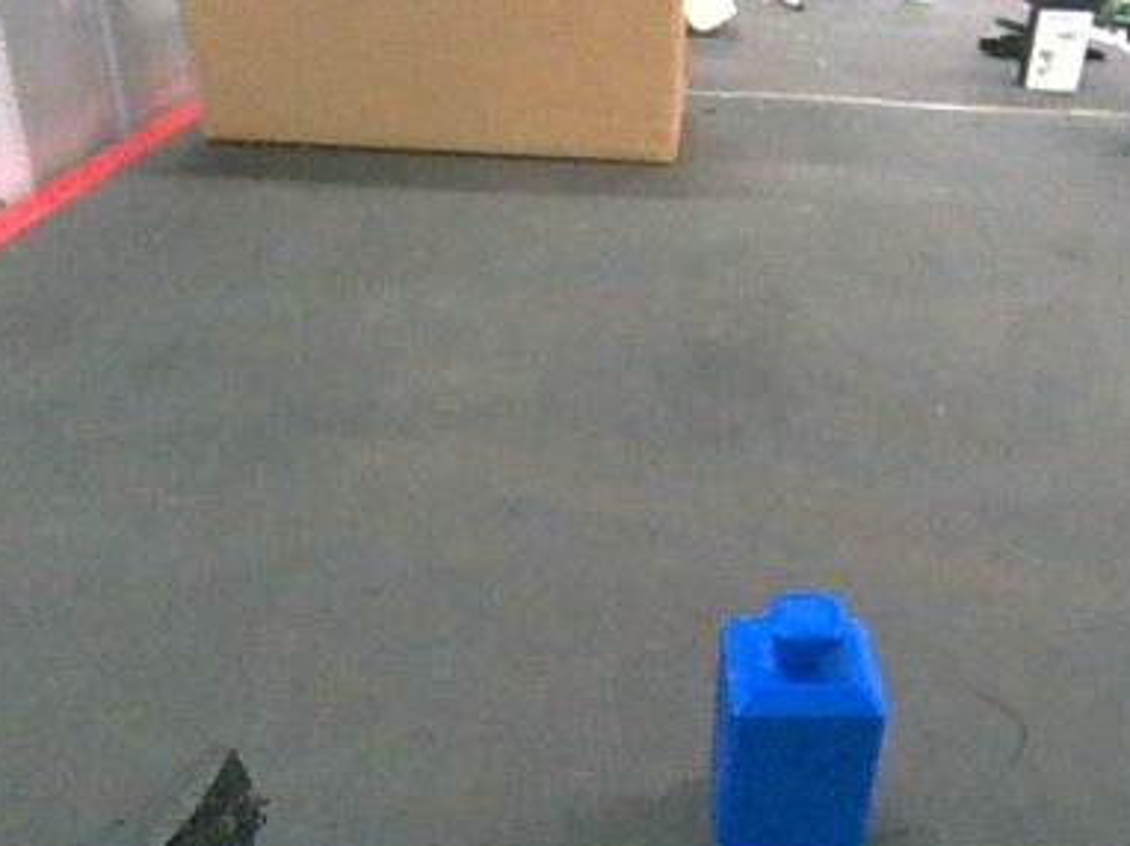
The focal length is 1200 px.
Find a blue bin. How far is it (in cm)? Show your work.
Location: (800, 681)
Endpoints: (714, 736), (882, 736)
Apparent size = 882 - 714 = 168 px
Actual size ≈ 5.0 cm
Distance = focal length · actual size / apparent size = 1200 · 5.0 / 168 = 35.7 cm
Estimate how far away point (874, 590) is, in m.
0.525
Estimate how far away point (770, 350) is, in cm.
76.4
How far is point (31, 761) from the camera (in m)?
0.414
